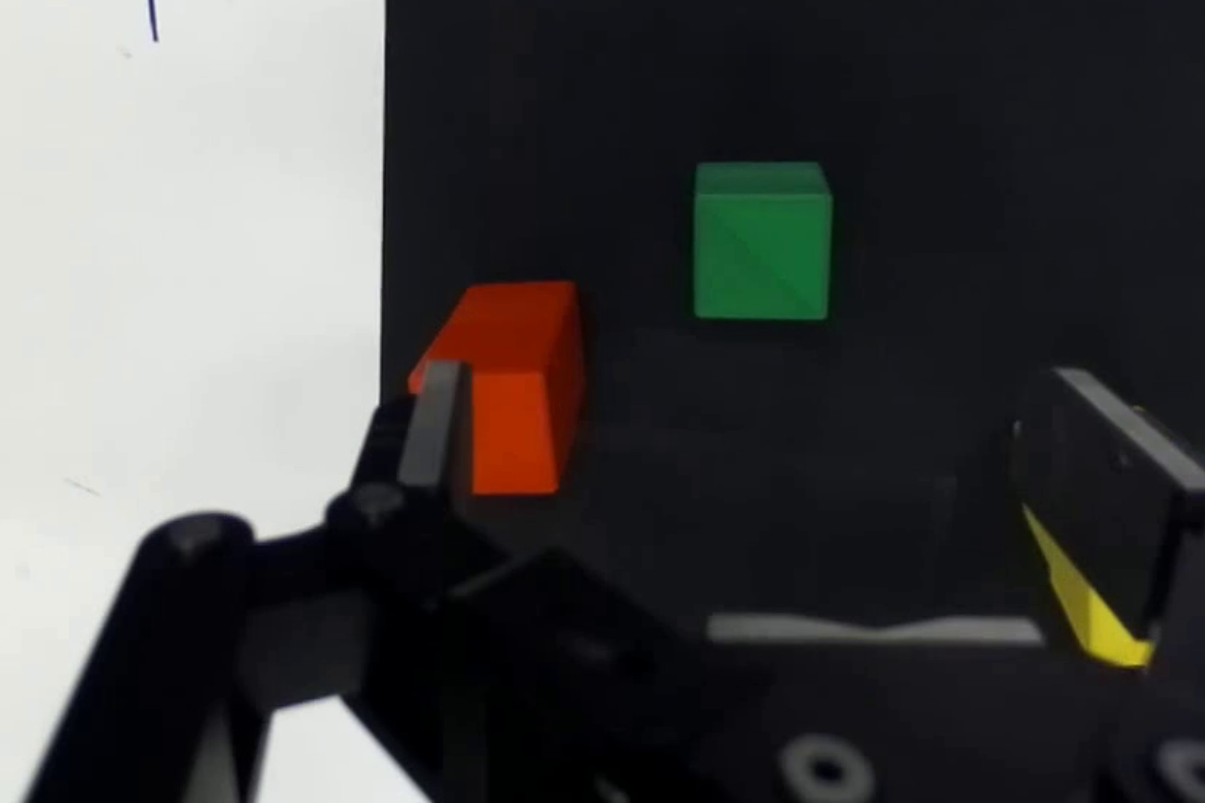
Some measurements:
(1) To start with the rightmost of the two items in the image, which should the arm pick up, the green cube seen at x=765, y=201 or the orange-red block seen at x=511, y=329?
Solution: The green cube
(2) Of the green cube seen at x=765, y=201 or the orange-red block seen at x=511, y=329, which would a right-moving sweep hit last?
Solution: The green cube
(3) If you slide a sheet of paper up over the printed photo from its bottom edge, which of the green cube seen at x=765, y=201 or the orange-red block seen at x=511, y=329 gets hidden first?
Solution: The orange-red block
